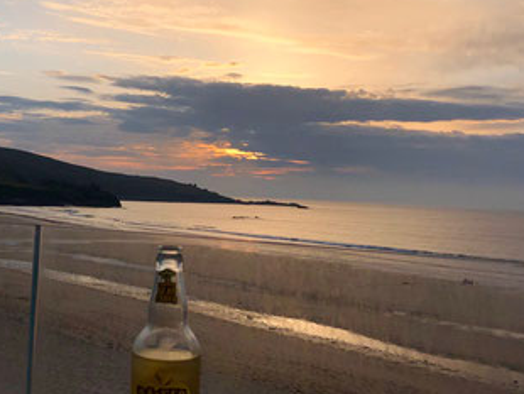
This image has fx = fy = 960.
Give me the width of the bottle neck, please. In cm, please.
Roughly 3.4 cm
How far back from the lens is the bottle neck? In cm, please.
Roughly 96.7 cm
